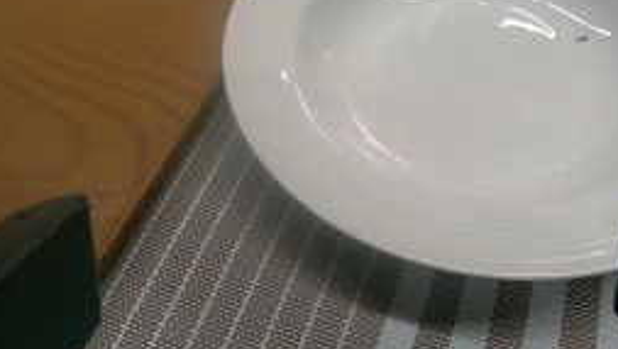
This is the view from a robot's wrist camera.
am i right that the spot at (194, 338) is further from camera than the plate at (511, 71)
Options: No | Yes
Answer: No
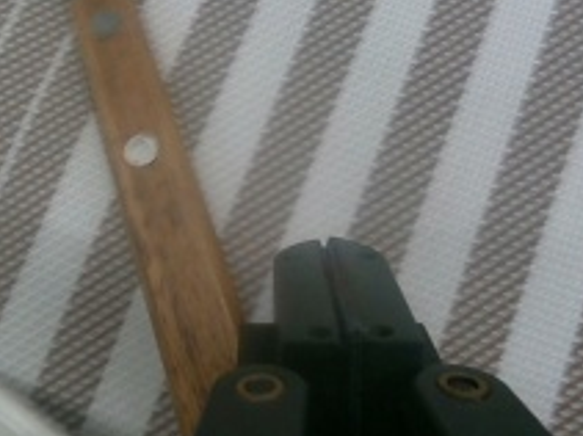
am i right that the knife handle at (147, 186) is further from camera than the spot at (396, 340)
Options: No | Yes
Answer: Yes
